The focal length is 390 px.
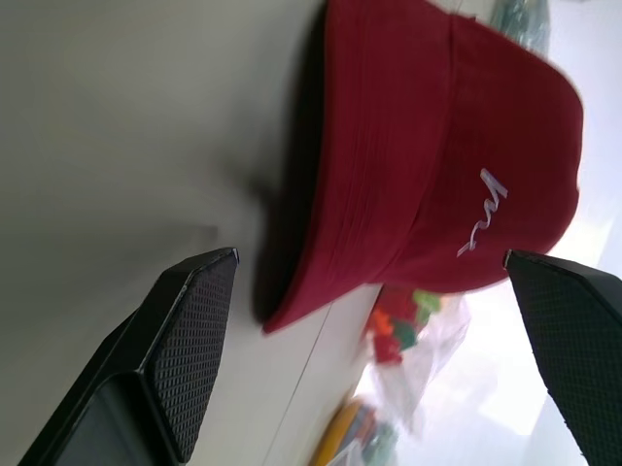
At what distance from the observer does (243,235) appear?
0.407 ft

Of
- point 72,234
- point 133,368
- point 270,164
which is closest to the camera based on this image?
point 133,368

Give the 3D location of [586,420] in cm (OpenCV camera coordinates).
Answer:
(5.2, 3.5, 7.0)

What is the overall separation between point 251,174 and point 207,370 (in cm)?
5.9

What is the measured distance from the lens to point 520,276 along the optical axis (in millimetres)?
95

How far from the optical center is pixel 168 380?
0.062 meters

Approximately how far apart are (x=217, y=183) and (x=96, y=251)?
0.116 ft

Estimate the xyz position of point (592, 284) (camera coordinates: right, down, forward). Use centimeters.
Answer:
(5.2, 1.0, 6.9)

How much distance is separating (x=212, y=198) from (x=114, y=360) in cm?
5.6

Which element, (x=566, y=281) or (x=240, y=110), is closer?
(x=566, y=281)

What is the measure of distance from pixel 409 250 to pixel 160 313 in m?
0.132

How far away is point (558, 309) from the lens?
77mm

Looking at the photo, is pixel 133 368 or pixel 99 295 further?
pixel 99 295

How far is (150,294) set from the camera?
0.069m

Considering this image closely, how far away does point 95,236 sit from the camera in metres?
0.081

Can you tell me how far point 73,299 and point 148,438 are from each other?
1.40 inches

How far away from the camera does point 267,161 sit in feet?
0.397

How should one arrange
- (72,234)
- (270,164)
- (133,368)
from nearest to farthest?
(133,368), (72,234), (270,164)

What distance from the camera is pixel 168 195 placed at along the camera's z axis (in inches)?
3.65

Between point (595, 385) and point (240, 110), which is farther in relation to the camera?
point (240, 110)

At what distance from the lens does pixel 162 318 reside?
64 mm

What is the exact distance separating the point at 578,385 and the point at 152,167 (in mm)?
98

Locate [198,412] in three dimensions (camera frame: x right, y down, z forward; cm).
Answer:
(-2.1, 3.5, 7.5)
